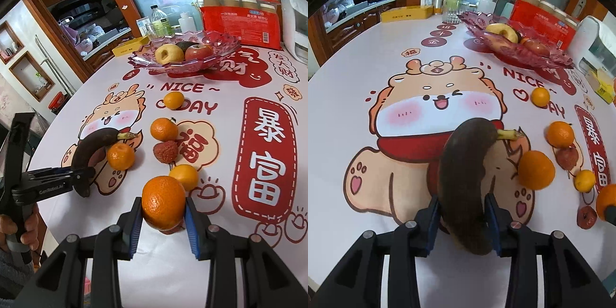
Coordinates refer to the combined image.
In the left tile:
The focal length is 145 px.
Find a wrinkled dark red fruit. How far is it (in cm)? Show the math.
Position in the image: (165, 151)
Opposite edges: (154, 155), (178, 150)
Size in the image = sqrt((178 - 154)^2 + (155 - 150)^2) = 25 px
True size ≈ 3.1 cm
Depth = focal length * true size / size in the image = 145 * 3.1 / 25 = 18.0 cm
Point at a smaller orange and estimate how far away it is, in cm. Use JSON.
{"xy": [184, 176], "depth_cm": 15.7}
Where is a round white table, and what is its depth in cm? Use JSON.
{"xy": [174, 272], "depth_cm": 13.3}
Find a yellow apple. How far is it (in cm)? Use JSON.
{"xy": [169, 54], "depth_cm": 26.8}
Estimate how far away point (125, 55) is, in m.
0.518
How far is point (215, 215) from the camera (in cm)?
15.1
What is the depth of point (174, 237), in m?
0.154
